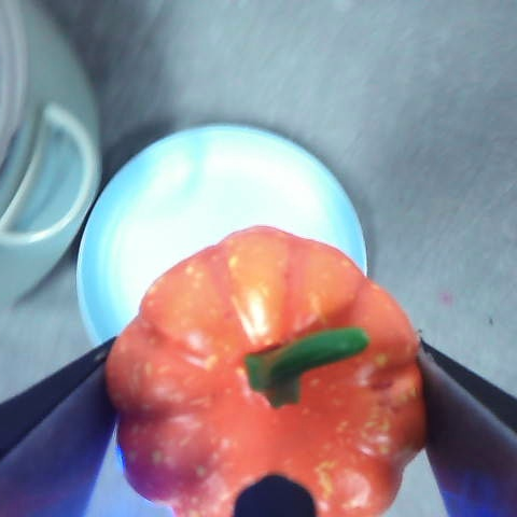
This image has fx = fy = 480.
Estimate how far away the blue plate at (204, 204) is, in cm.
33.6
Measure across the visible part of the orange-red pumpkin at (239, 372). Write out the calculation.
True size ≈ 7.3 cm
Opposite edges: (107, 372), (419, 372)
Size in the image = 419 − 107 = 312 px
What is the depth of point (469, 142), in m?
0.377
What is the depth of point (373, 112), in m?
0.377
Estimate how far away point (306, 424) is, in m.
0.100
